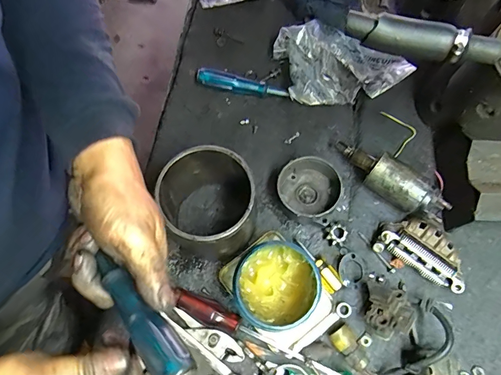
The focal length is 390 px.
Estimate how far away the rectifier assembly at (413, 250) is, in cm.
48.3
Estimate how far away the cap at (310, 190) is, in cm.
50.5
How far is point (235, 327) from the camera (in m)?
0.45
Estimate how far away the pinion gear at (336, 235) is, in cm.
49.5
